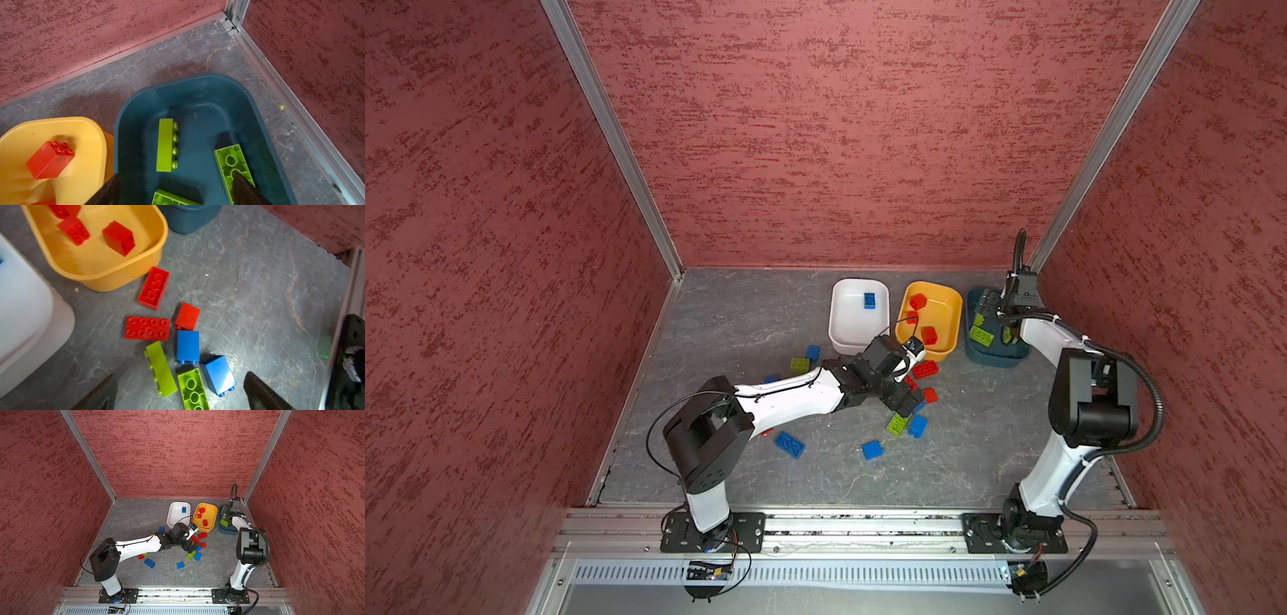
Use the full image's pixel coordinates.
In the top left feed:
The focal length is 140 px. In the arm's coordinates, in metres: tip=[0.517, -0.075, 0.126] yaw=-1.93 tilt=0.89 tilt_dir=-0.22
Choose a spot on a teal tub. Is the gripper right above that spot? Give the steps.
Teal tub: at (130, 117)
Where the gripper would land: (185, 175)
Gap right in the image ≈ -0.067 m
Gap up in the image ≈ 0.067 m
Image right, in the arm's axes = (cos(yaw), sin(yaw)) = (cos(-1.93), sin(-1.93)) = (-0.352, -0.936)
Image up, in the arm's axes = (-sin(yaw), cos(yaw)) = (0.936, -0.352)
Move = gap right * image right + gap up * image up = -0.067 * (-0.352, -0.936) + 0.067 * (0.936, -0.352) = (0.086, 0.039) m
Goal = tip + move = (0.517, -0.075) + (0.086, 0.039) = (0.603, -0.036) m
Distance to move = sqrt(0.086^2 + 0.039^2) = 0.094 m
Lined up (within 0.02 m)? 0.094 >= 0.02, so no
